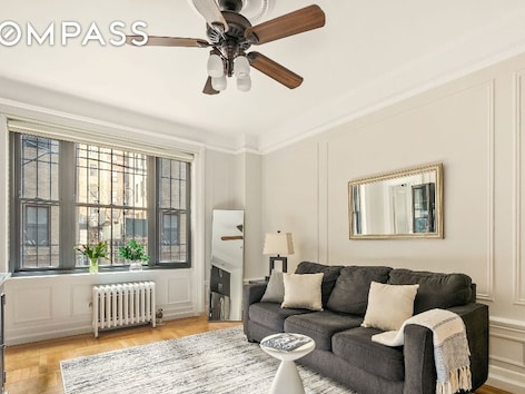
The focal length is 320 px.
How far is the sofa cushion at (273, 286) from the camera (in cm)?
368.4
